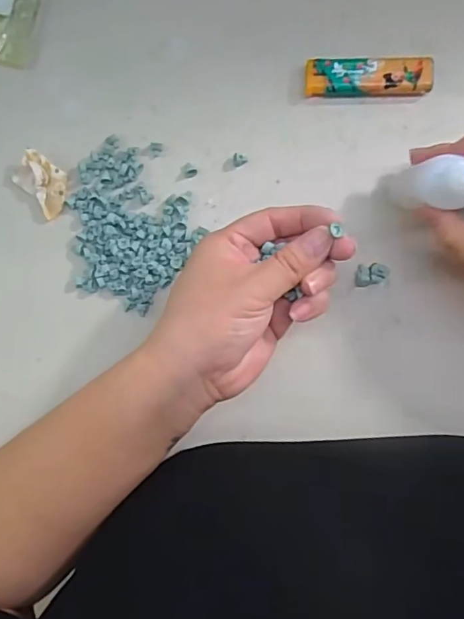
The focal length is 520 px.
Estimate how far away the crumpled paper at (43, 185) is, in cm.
35.6
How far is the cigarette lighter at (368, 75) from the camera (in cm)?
33.9
